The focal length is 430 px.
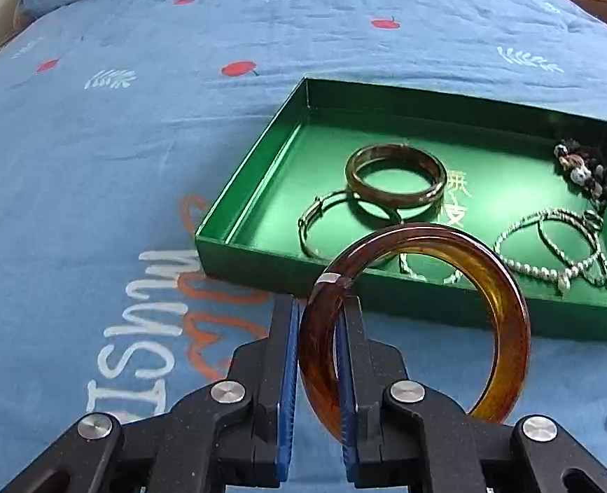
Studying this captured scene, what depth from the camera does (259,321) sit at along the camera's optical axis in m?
0.244

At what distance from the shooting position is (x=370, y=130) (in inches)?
14.47

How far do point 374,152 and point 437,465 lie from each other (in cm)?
29.4

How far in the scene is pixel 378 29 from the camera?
0.561m

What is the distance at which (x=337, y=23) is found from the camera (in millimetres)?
593

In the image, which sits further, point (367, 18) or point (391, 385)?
point (367, 18)

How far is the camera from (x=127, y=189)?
0.337 m

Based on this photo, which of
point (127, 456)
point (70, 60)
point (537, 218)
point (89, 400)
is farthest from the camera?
point (70, 60)

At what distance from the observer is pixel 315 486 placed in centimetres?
18.1

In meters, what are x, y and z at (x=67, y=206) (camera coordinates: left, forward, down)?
(0.202, 0.329, -0.029)

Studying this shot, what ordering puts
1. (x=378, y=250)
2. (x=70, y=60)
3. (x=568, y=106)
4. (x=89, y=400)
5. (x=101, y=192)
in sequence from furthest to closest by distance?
(x=70, y=60) → (x=568, y=106) → (x=101, y=192) → (x=89, y=400) → (x=378, y=250)

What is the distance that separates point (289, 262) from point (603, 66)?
0.571 metres

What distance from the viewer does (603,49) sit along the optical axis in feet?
1.735

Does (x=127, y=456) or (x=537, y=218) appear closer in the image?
(x=127, y=456)

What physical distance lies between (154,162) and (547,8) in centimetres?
81.7

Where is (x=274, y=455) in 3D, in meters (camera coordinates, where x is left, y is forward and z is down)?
(0.005, 0.066, 0.035)

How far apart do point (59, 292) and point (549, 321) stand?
310mm

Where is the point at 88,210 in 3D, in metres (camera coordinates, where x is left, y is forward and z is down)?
(0.177, 0.324, -0.026)

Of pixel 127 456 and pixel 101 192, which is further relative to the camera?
pixel 101 192

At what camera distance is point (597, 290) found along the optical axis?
0.233 m

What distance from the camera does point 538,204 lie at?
29.1 cm

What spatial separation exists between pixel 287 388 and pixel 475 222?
239mm

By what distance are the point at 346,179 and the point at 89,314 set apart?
20.8 centimetres
